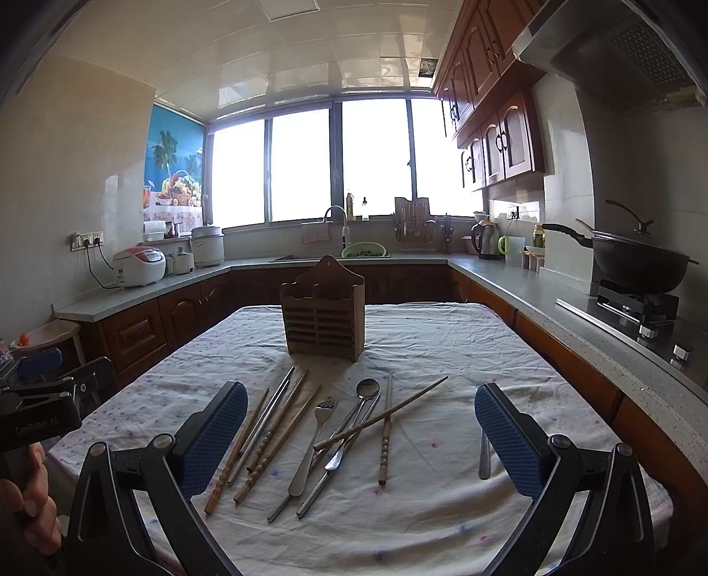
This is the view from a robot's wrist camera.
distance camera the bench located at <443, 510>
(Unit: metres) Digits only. 0.188
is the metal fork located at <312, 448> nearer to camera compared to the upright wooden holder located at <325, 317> Yes
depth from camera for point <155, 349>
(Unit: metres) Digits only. 1.040
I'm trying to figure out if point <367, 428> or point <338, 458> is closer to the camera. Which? point <338, 458>
